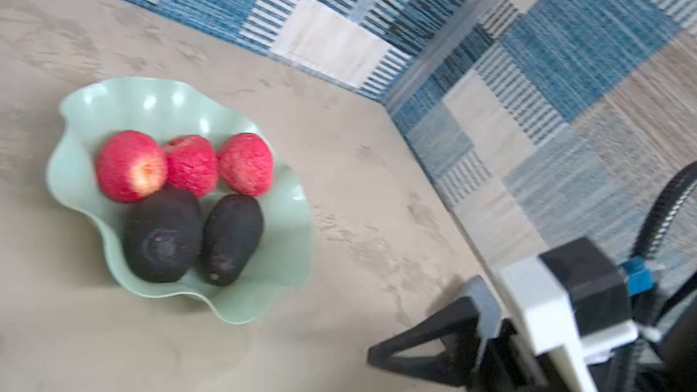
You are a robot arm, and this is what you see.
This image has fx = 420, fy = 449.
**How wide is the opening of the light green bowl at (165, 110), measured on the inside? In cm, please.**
21 centimetres.

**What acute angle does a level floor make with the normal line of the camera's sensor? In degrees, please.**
28°.

